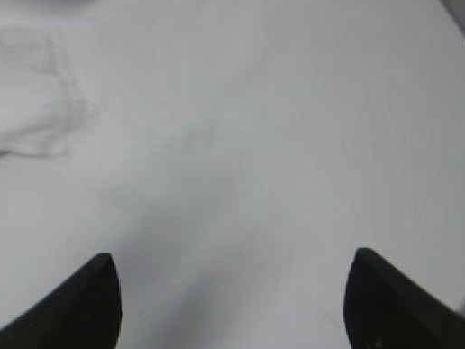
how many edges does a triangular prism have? nine edges
Tool tip moves 3 inches along its heading. Still short of the spot near (13, 91) afterwards? (Y/N) Y
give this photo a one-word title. blur
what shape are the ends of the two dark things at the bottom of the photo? they're rounded at the tips.
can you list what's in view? two dark gripper fingers, a pale surface, a whitish cloth-like thing
Is the spot near (13, 91) left or right of the robot hand? left
